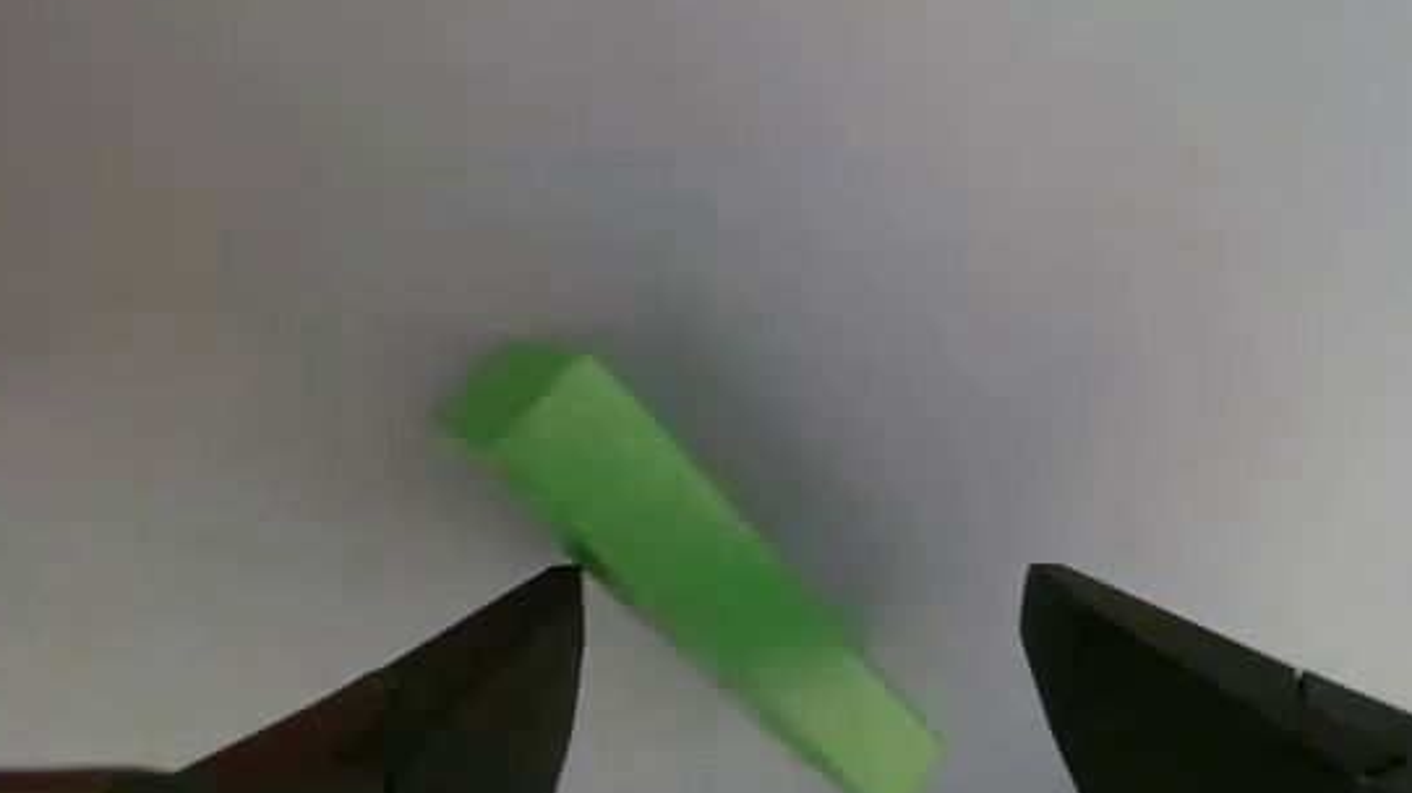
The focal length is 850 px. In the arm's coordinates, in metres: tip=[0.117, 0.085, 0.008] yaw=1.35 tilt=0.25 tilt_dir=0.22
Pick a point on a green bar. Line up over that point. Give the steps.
Green bar: pixel (677, 577)
Spot straight below the gripper: (800, 596)
Gap right in the image ≈ -0.016 m
Gap up in the image ≈ 0.013 m
Image right, in the arm's axes = (cos(yaw), sin(yaw)) = (cos(1.35), sin(1.35)) = (0.219, 0.976)
Image up, in the arm's axes = (-sin(yaw), cos(yaw)) = (-0.976, 0.219)
Move = gap right × image right + gap up × image up = -0.016 × (0.219, 0.976) + 0.013 × (-0.976, 0.219) = (-0.016, -0.013) m
New position = tip + move = (0.117, 0.085) + (-0.016, -0.013) = (0.101, 0.072) m
Distance to move = √((-0.016)² + (-0.013)²) = 0.021 m
Already lined up (within 0.02 m)? 0.021 ≥ 0.02, so no
